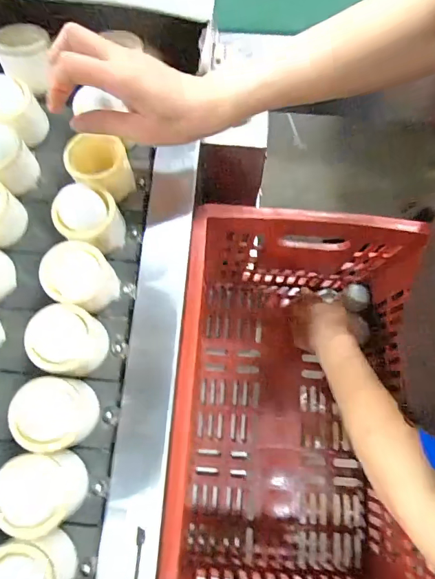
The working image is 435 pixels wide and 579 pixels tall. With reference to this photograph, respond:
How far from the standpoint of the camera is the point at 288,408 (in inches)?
24.22

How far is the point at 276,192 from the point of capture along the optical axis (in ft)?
5.025

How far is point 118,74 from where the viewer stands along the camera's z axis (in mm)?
309

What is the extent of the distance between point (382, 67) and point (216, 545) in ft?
2.082

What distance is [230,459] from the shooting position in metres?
0.592

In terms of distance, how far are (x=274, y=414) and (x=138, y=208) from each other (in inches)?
15.09

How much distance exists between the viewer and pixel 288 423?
0.609 m

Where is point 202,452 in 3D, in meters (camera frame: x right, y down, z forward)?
(-0.024, 0.253, 0.596)

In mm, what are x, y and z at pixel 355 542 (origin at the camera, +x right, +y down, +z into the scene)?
(202, 371, 563)

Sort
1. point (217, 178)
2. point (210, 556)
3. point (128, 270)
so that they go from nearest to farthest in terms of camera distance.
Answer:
point (128, 270)
point (217, 178)
point (210, 556)

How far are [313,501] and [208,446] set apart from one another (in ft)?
0.584

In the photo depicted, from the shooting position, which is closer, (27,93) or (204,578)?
(27,93)

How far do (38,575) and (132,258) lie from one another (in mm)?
289

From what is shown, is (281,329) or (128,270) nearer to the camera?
(128,270)

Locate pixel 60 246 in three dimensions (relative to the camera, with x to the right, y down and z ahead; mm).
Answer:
(-150, -41, 370)

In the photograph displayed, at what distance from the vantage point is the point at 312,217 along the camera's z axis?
455 mm

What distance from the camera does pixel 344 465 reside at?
23.19 inches

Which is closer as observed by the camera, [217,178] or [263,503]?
[217,178]

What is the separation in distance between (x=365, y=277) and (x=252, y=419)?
0.286m

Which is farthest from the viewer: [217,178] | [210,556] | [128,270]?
[210,556]

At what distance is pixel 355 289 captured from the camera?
0.610 metres

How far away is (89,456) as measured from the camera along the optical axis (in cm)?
36.2

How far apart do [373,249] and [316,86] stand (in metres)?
0.236
